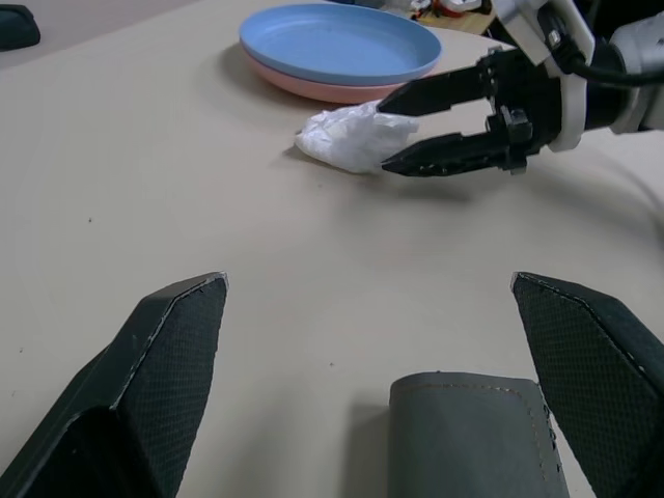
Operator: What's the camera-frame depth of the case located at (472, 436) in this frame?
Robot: I'd say 14.2 cm.
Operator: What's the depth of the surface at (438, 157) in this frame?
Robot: I'd say 24.4 cm.
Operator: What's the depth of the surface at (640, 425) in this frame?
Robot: I'd say 6.0 cm.
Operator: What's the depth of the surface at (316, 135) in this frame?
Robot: I'd say 29.3 cm.
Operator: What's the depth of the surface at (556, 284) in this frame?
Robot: I'd say 8.7 cm.
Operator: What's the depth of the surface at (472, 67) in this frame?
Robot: I'd say 26.5 cm.
